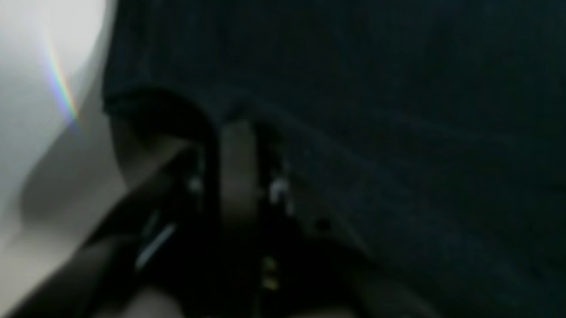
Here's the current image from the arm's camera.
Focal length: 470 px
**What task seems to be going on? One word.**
Folding

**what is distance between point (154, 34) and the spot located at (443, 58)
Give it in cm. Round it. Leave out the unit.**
12

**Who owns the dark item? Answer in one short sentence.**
The photo can't show who owns it.

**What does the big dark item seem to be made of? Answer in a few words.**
Dark woven or knitted fabric

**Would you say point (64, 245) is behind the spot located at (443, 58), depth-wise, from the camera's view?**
no

